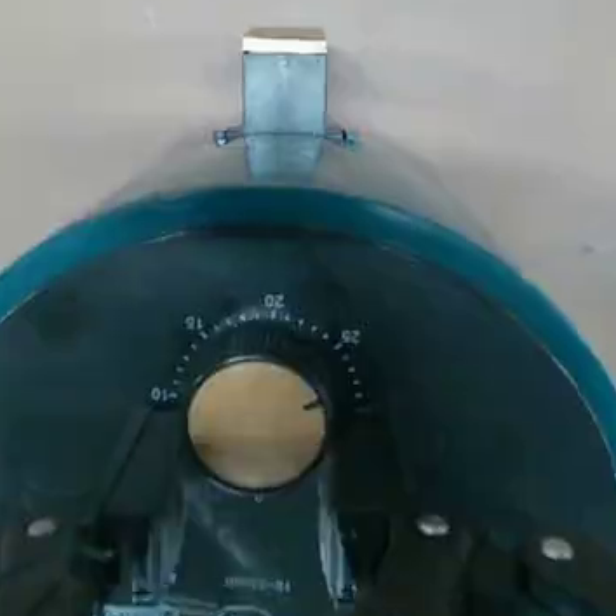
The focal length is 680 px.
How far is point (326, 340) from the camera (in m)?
0.164
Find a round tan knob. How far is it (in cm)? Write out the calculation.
Position in the image: (251, 416)
Edges: (209, 377), (303, 471)
Size in the image = sqrt((303 - 209)^2 + (471 - 377)^2) = 133 px
Actual size ≈ 3.0 cm
Distance from the camera = focal length * actual size / size in the image = 680 * 3.0 / 133 = 15.3 cm
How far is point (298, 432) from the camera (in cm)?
14.8
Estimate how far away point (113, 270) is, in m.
0.162
